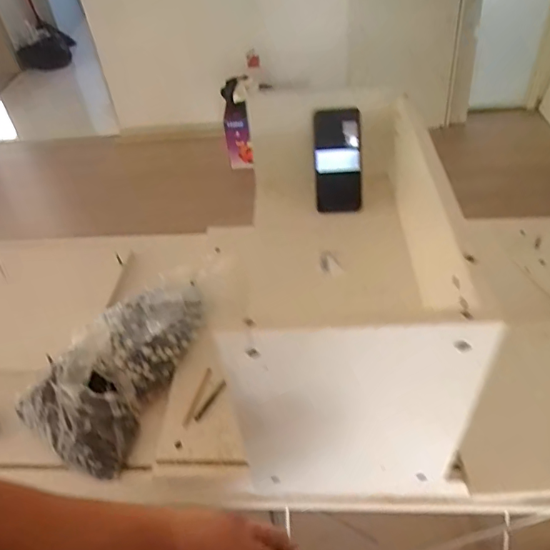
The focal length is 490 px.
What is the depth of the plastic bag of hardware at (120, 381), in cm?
86.8
